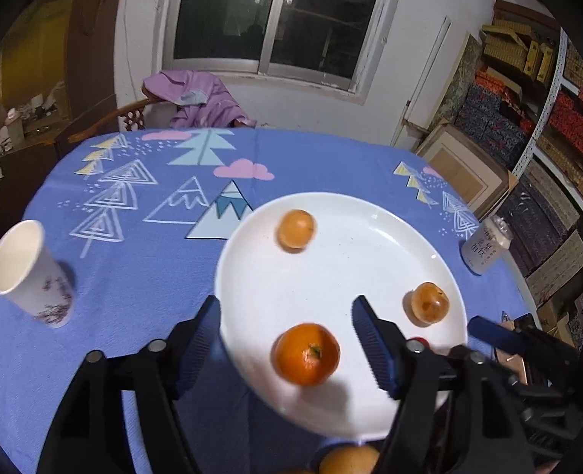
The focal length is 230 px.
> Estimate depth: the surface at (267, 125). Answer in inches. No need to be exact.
It's roughly 47 inches from the lens.
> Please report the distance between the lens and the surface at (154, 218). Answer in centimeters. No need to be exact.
Roughly 24 centimeters.
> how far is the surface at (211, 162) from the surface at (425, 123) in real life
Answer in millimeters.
Around 1487 millimeters, point to point.
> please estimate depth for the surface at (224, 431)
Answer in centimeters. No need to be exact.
The depth is 12 centimeters.
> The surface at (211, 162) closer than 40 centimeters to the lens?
Yep.
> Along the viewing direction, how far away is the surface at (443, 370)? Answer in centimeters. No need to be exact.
Estimated at 6 centimeters.
